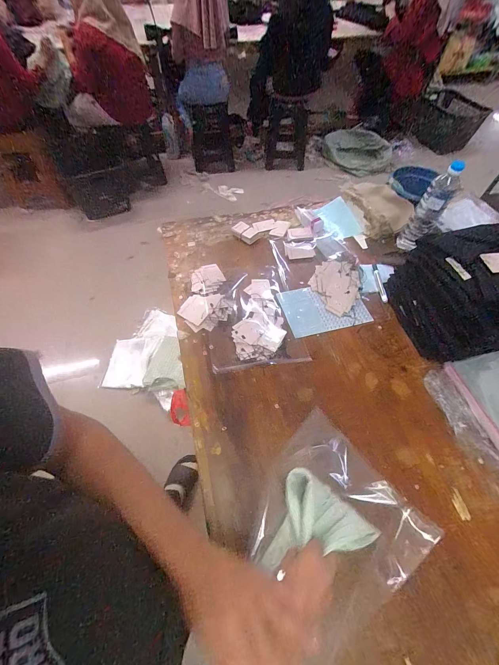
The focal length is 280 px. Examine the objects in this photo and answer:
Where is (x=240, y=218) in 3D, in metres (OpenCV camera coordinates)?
(-0.030, -0.406, 1.000)

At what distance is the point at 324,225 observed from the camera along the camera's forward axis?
0.93m

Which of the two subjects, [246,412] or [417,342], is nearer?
[246,412]

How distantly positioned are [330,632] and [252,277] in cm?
77.6

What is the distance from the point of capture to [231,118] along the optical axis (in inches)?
91.87

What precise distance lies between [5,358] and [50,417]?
0.08 meters

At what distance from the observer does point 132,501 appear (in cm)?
34.9

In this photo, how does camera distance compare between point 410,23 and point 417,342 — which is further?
point 410,23

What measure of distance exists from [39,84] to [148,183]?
2.829 feet

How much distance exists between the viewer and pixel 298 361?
2.289 feet

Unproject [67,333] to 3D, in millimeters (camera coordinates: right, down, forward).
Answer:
(-1427, 8, 2212)

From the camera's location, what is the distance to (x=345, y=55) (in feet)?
6.66

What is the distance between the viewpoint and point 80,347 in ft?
7.46

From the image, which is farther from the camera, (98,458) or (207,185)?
(207,185)

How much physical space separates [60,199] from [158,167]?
2.659 feet

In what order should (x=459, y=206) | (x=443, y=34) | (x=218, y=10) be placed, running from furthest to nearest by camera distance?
(x=443, y=34) > (x=218, y=10) > (x=459, y=206)

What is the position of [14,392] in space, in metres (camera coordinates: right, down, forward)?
(-0.257, 0.065, 0.307)

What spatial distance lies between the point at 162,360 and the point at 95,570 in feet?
3.72

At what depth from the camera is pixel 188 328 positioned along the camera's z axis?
74.7 cm

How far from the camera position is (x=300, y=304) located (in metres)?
0.81

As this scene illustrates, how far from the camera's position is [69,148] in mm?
1968

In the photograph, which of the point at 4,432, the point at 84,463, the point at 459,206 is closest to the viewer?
the point at 4,432

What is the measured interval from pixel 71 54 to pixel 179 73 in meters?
0.67
